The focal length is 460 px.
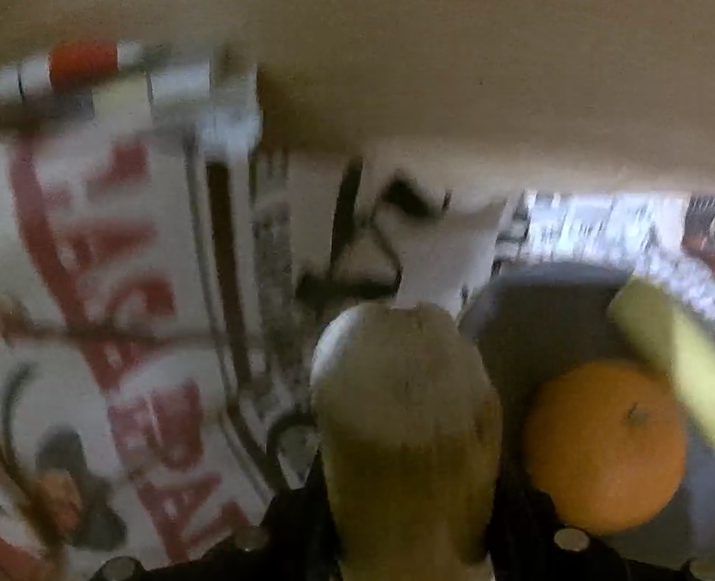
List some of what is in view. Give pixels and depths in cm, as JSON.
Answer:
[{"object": "grey plate", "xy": [517, 306], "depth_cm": 22.8}]

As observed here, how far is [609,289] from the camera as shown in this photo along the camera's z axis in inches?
9.38

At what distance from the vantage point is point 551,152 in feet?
0.886

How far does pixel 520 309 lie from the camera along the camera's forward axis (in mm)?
228

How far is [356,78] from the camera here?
0.710 ft

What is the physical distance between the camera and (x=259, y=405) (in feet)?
0.638

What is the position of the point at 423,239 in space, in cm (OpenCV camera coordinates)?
(3.2, -2.5, 22.0)

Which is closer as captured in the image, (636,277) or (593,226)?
(636,277)

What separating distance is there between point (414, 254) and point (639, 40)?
201mm

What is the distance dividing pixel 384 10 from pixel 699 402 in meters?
0.247

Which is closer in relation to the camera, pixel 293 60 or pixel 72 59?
pixel 72 59

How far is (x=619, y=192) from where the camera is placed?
11.91 inches

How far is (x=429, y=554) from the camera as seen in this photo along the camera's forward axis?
0.247 ft

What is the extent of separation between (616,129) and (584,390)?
213mm

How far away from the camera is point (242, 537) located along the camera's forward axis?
2.99 inches

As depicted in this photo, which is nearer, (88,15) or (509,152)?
(88,15)

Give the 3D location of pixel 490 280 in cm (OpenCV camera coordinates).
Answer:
(7.0, -0.6, 23.3)

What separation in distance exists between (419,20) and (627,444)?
210mm
